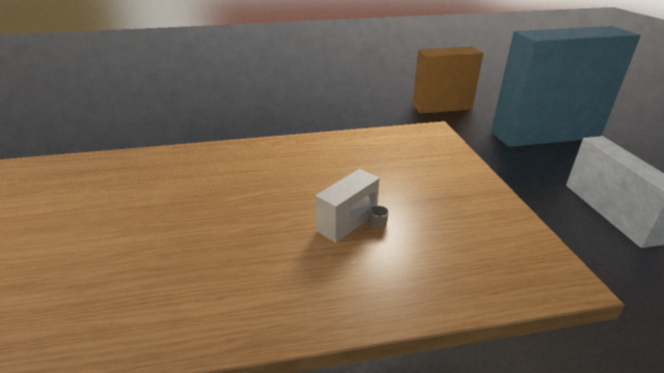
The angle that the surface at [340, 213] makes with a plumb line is 0°.
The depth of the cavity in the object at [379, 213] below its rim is 2 cm.
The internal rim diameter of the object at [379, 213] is 3 cm.
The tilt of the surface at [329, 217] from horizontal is 90°.
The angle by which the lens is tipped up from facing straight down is 57°.
